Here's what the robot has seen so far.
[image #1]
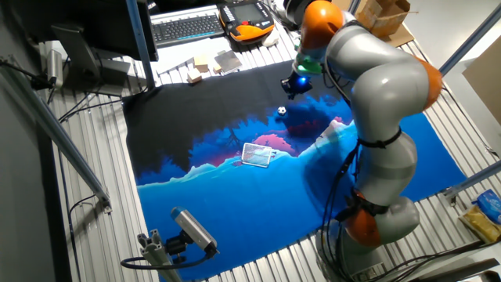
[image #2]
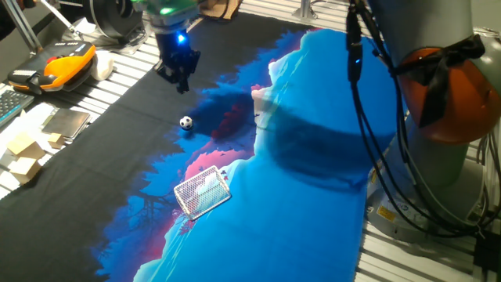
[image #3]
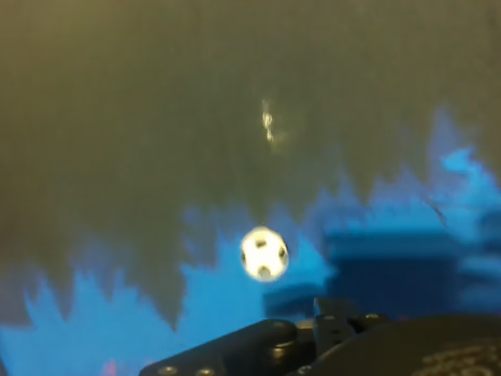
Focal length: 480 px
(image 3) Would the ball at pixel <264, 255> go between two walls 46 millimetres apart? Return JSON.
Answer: {"result": true}
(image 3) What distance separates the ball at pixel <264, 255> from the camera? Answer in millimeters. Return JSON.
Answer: {"result_mm": 355}
